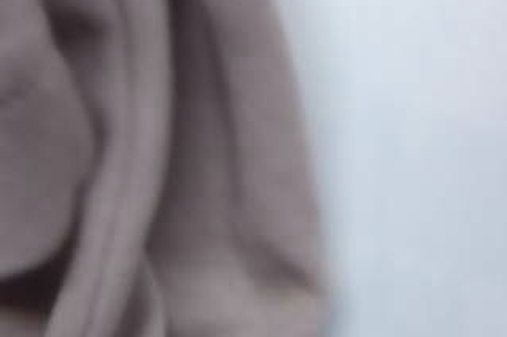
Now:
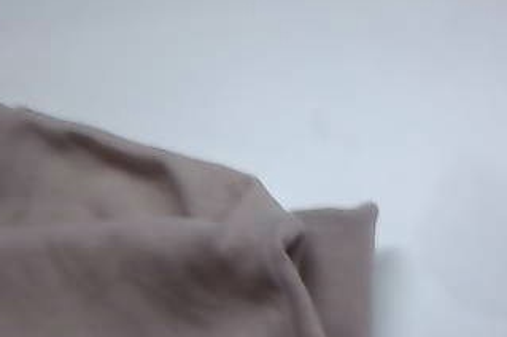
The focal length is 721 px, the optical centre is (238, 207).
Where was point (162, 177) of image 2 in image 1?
out of view
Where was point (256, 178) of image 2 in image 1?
out of view
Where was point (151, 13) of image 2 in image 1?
out of view
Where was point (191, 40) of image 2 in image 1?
out of view
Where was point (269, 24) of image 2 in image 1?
out of view
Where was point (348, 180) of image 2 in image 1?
out of view
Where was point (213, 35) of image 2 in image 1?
out of view
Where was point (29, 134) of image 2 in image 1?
out of view
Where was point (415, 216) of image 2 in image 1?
out of view
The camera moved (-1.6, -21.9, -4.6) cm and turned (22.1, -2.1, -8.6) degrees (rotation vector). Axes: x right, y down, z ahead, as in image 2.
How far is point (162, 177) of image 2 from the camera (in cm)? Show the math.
Match in image 1: out of view, so can't triangulate
Estimated depth: about 27.6 cm
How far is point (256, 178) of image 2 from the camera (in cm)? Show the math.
Match in image 1: out of view, so can't triangulate
Estimated depth: about 26.7 cm
